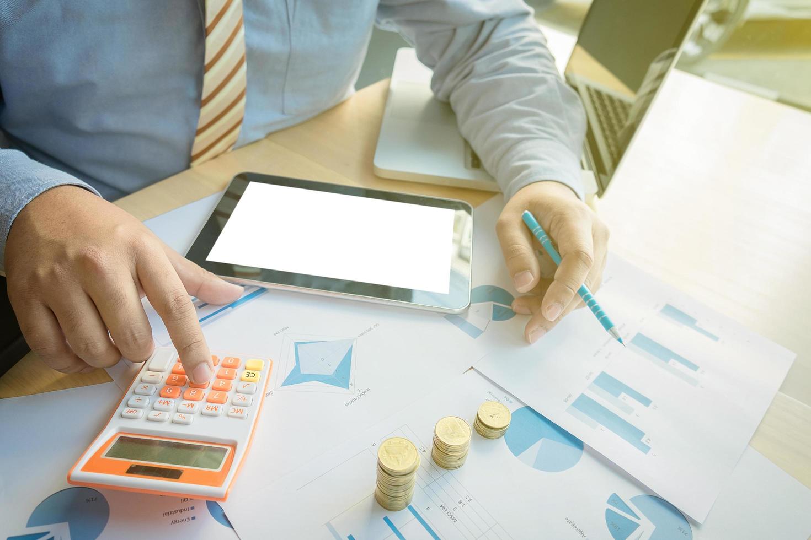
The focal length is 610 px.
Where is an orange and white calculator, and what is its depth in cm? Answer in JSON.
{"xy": [177, 430], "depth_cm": 37.5}
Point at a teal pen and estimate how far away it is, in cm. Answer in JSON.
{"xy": [582, 287], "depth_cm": 47.6}
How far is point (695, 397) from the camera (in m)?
0.446
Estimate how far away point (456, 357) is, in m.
0.451
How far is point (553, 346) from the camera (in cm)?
47.3
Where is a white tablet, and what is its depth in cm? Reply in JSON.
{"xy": [340, 243], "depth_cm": 51.5}
